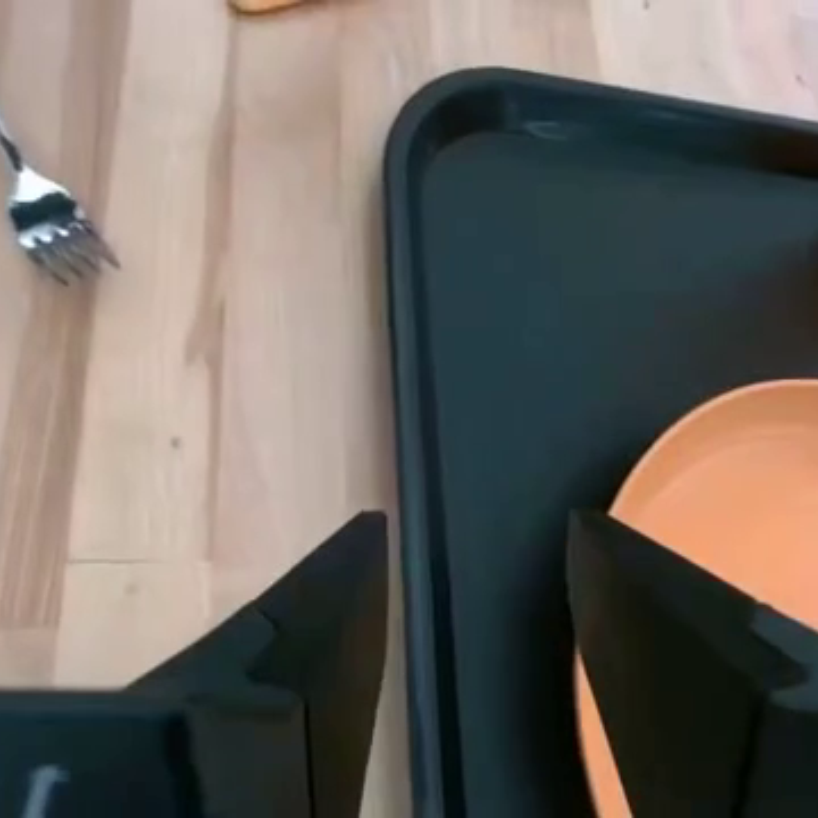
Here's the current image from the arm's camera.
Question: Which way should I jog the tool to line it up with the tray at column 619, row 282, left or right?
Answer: Confirmed: right.

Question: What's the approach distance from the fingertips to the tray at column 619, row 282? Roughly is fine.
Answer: 24 centimetres along the approach axis.

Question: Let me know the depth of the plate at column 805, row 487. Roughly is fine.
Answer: It's 32 centimetres away.

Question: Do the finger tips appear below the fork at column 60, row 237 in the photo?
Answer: Yes.

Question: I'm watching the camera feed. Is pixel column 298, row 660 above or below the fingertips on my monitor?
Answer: In the shot, pixel column 298, row 660 is below the fingertips.

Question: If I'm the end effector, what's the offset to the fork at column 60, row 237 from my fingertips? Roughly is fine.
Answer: 14 centimetres left, 2 centimetres up and 19 centimetres forward in the gripper frame.

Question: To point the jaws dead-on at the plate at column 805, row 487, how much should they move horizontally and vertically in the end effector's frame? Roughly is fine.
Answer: To line the gripper up with the plate at column 805, row 487 in its own frame, it should move 16 centimetres right and 8 centimetres down.

